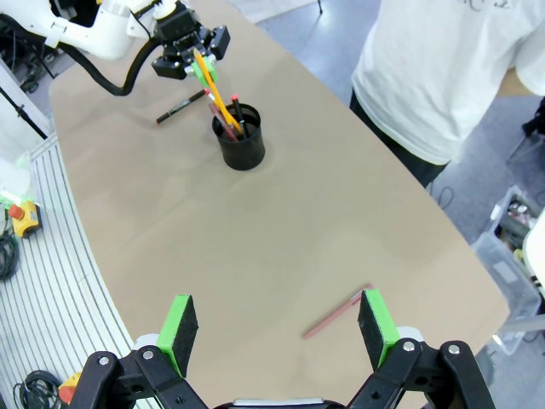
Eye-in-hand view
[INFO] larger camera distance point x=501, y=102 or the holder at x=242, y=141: point x=501, y=102
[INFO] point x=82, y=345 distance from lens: 59.1 centimeters
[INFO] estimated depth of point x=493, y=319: 45.4 centimeters
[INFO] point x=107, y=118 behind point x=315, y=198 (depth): 9.5 centimeters
